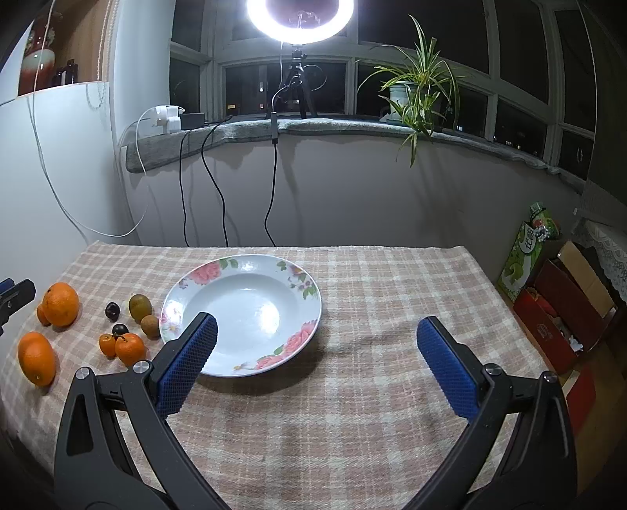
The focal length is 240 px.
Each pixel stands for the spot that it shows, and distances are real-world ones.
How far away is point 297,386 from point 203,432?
0.097 m

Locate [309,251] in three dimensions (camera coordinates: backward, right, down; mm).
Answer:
(-386, -9, 5)

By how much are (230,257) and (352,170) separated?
33.1cm

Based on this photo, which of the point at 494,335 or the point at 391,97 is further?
the point at 391,97

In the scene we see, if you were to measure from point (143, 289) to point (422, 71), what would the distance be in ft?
2.434

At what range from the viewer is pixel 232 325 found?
0.247 m

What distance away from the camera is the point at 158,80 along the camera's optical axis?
1.767ft

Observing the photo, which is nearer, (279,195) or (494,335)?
(494,335)

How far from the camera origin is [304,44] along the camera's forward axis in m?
0.451

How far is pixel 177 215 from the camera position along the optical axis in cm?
55.8

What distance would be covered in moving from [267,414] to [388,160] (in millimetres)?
507

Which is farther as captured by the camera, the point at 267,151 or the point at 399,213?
the point at 399,213

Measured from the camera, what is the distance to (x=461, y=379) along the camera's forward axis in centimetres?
6.2

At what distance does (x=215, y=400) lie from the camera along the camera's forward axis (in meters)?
0.172

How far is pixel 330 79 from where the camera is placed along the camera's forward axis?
1.029m

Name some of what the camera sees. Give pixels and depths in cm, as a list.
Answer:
- yellow-green fruit [140,306]: 23.6 cm
- potted plant [412,93]: 36.7 cm
- white floral plate [301,325]: 22.8 cm
- brown kiwi [150,325]: 21.8 cm

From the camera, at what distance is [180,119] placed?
1.474ft

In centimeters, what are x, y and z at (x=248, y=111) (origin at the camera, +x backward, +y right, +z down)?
(-114.0, -36.8, -75.1)
